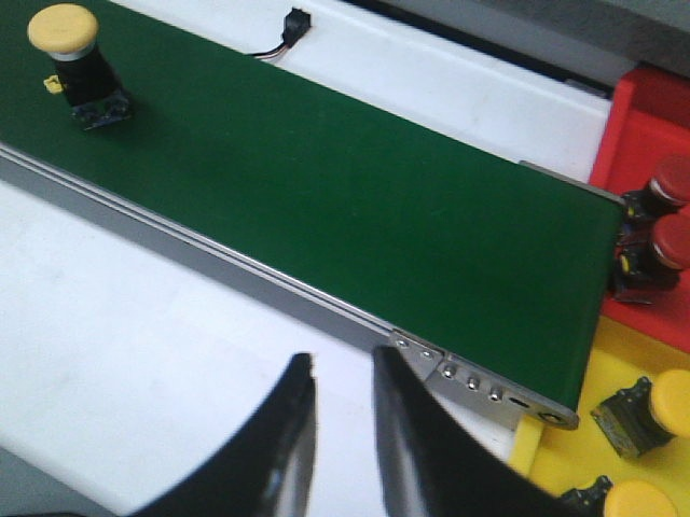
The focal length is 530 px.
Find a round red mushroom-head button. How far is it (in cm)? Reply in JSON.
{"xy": [672, 228], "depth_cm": 34.2}
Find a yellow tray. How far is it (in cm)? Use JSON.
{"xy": [562, 460], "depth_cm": 34.5}
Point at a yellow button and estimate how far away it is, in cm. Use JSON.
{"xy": [63, 27], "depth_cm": 31.4}
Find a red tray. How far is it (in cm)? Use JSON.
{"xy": [648, 126], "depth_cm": 48.3}
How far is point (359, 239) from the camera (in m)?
0.336
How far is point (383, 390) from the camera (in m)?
0.099
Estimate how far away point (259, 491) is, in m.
0.065
